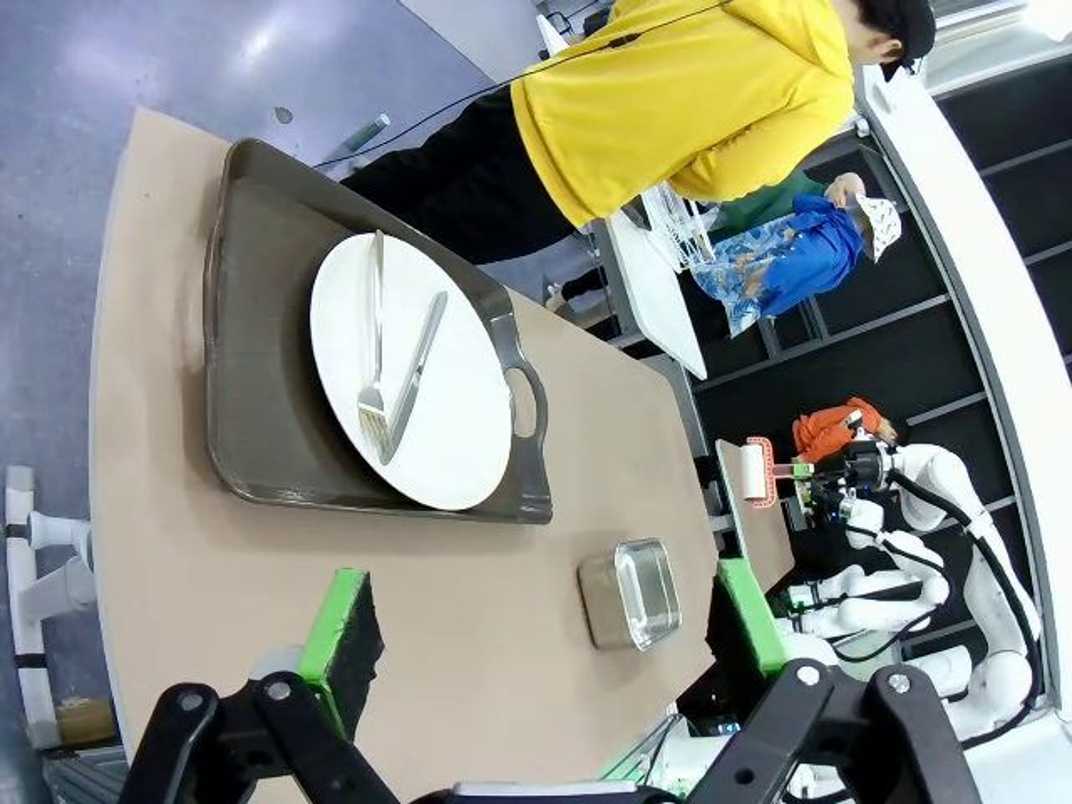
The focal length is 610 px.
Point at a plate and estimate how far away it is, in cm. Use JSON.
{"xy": [453, 456], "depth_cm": 53.0}
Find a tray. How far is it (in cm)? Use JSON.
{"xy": [280, 451], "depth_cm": 38.5}
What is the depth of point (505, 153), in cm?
107.3
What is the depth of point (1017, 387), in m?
3.153
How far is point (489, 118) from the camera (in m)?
1.071
